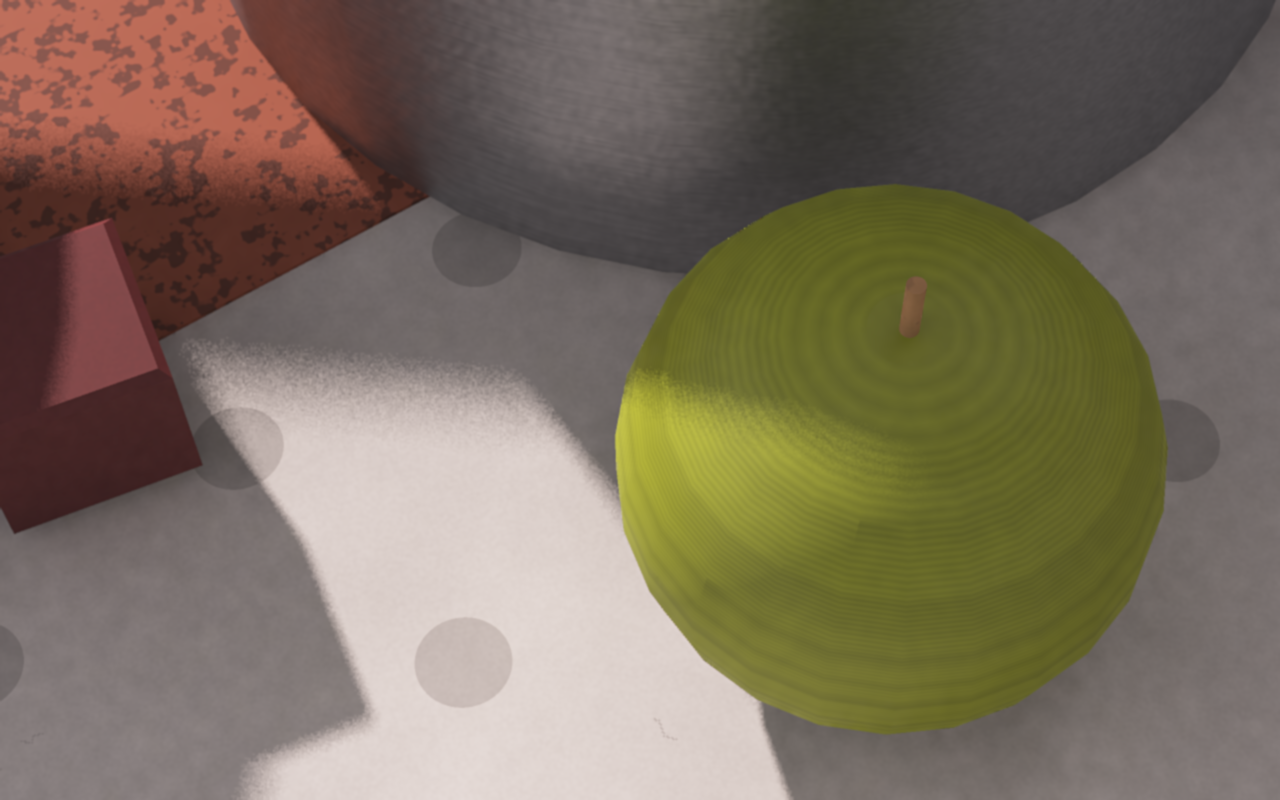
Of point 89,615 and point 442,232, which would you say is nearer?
point 89,615

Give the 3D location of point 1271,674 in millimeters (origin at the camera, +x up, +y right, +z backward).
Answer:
(-39, 90, -360)

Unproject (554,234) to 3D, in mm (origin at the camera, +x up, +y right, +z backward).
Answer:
(26, -13, -391)

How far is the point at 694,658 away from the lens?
362mm

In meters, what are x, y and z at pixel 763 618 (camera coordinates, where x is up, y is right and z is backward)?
(-0.027, 0.015, -0.313)

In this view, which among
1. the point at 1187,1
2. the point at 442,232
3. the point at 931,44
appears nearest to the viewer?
the point at 931,44

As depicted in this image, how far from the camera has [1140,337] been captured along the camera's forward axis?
0.387 meters

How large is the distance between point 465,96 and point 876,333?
8.7 centimetres

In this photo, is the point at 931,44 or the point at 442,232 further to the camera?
the point at 442,232

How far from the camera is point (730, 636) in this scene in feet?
1.050

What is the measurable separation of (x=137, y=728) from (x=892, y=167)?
135 mm

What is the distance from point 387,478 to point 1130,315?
0.117 m

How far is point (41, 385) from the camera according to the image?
35.0 centimetres

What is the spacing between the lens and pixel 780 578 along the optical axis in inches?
12.19

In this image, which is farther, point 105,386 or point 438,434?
point 438,434

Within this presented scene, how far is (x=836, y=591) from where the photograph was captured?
1.008ft

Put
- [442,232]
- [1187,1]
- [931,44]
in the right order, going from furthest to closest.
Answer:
[442,232] → [1187,1] → [931,44]

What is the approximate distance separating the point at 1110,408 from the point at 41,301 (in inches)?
5.92

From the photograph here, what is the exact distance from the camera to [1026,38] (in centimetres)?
34.7

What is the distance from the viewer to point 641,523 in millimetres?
327

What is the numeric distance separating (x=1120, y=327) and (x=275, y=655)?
0.129 m

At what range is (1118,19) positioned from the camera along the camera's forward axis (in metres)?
0.355

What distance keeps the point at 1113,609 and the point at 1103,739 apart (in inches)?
1.45
